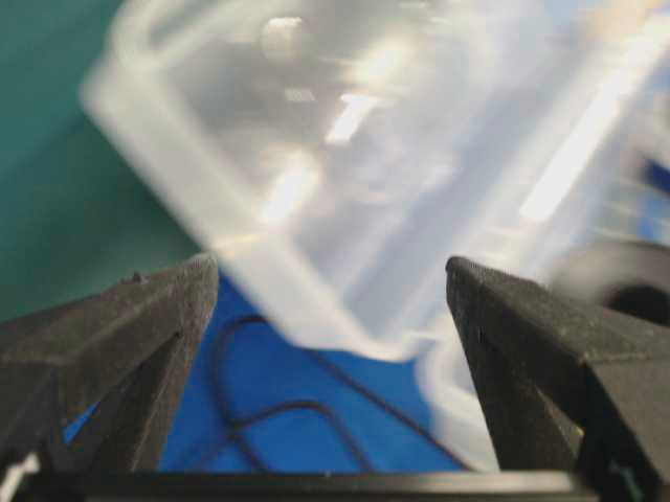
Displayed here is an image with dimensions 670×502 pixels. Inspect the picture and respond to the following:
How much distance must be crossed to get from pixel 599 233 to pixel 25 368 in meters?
0.393

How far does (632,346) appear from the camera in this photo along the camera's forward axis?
9.8cm

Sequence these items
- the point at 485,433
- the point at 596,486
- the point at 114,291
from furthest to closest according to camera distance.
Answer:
the point at 485,433 > the point at 114,291 > the point at 596,486

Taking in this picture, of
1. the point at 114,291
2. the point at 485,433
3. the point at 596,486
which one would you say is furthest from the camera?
the point at 485,433

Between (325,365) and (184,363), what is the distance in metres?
0.237

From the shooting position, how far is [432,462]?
1.095ft

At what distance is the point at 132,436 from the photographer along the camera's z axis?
4.98 inches

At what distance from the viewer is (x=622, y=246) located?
302 mm

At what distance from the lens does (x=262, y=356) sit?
38.1 centimetres

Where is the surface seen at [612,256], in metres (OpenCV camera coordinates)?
(0.130, 0.004, 0.299)

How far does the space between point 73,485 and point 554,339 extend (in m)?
0.075

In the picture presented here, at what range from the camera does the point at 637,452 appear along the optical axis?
87mm

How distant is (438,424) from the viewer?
34.1cm

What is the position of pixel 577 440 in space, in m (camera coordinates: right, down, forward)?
(0.047, 0.036, 0.122)

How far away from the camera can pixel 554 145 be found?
1.263 ft

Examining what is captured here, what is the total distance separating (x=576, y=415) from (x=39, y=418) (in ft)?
0.244

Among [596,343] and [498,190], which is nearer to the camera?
[596,343]

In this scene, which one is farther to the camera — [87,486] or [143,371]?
[143,371]

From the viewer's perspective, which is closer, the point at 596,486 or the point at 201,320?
the point at 596,486

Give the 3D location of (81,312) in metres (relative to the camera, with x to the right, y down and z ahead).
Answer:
(-0.042, 0.011, 0.116)

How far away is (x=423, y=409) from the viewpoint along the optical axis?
1.163 feet

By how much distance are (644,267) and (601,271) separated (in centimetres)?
1.9
